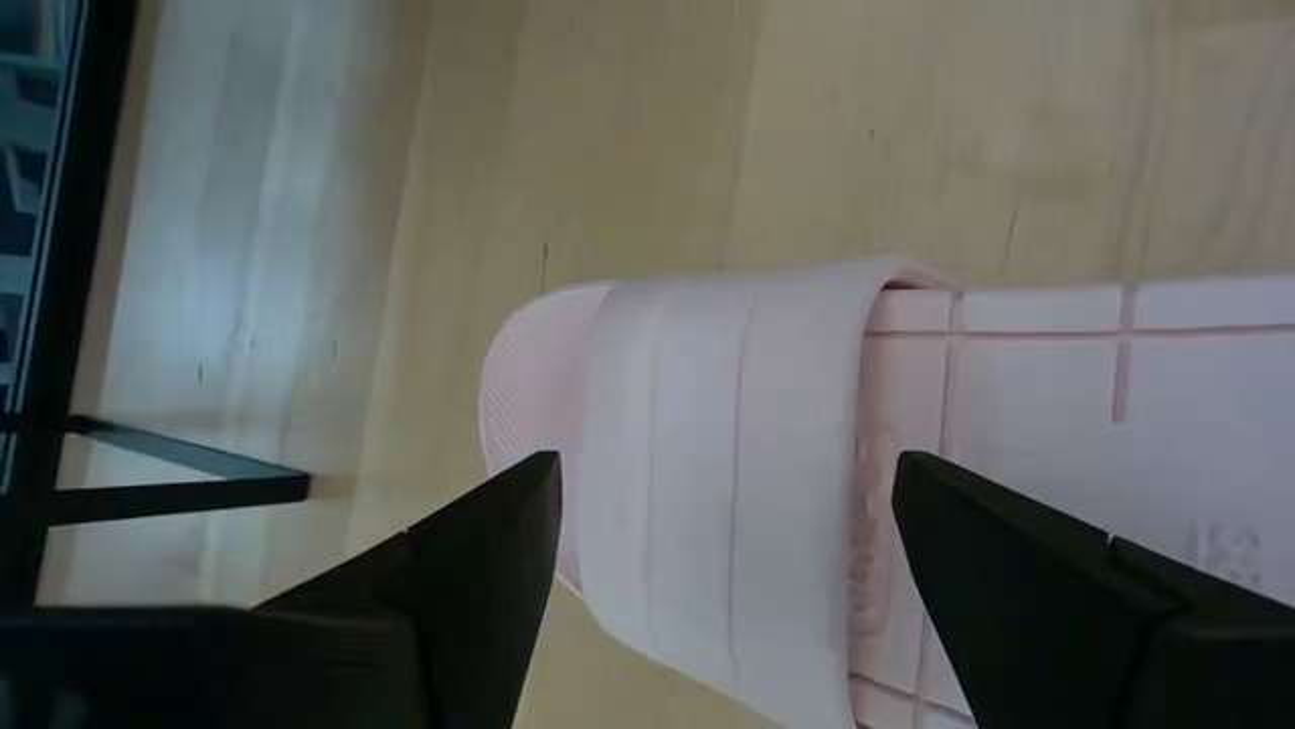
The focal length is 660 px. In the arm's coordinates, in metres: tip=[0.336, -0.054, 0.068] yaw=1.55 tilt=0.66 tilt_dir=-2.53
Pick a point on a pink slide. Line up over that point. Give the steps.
Pink slide: pixel (731, 393)
Where the gripper would land: (742, 486)
Gap right in the picture ≈ -0.002 m
Gap up in the picture ≈ 0.018 m
Picture right, in the arm's axes = (cos(yaw), sin(yaw)) = (cos(1.55), sin(1.55)) = (0.021, 1.000)
Picture up, in the arm's axes = (-sin(yaw), cos(yaw)) = (-1.000, 0.021)
Move = gap right × picture right + gap up × picture up = -0.002 × (0.021, 1.000) + 0.018 × (-1.000, 0.021) = (-0.018, -0.002) m
Goal = tip + move = (0.336, -0.054) + (-0.018, -0.002) = (0.318, -0.056) m
Length of the move = √((-0.018)² + (-0.002)²) = 0.018 m
Lined up already (within 0.02 m)? 0.018 < 0.02, so yes
